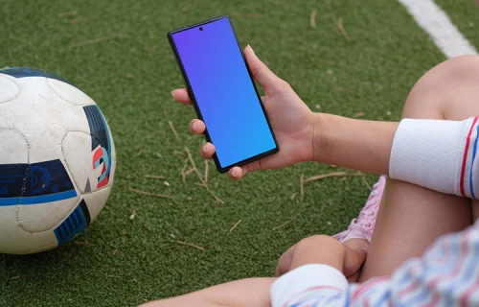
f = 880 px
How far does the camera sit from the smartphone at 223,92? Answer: 85.6 centimeters from the camera.
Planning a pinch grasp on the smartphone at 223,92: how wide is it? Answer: Best guess: 6.2 centimeters.
